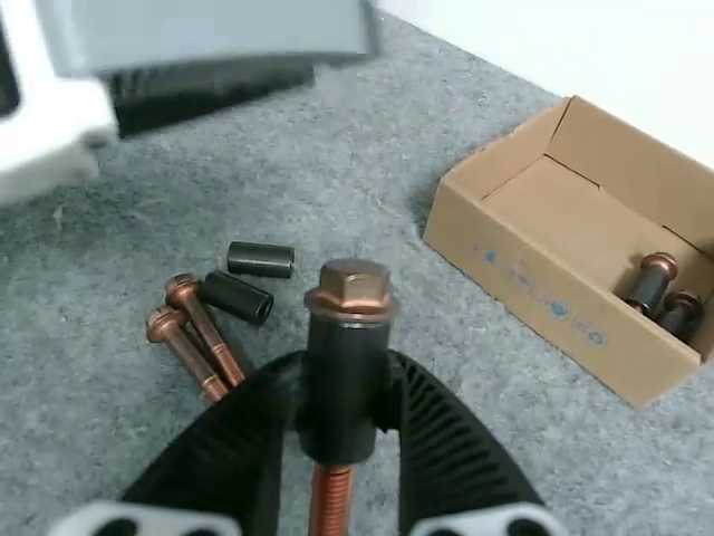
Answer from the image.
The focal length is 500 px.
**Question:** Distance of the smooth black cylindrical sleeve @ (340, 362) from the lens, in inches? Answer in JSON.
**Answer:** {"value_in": 4.1}

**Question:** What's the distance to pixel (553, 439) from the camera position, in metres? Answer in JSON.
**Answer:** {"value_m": 0.241}

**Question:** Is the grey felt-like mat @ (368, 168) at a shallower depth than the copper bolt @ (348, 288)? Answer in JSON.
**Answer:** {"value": false}

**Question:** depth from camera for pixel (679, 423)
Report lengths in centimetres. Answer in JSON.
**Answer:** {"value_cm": 25.6}

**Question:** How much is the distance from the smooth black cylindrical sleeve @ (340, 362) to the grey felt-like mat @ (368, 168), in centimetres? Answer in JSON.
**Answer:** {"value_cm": 26.6}

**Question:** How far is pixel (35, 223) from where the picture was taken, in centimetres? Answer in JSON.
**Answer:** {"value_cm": 28.3}

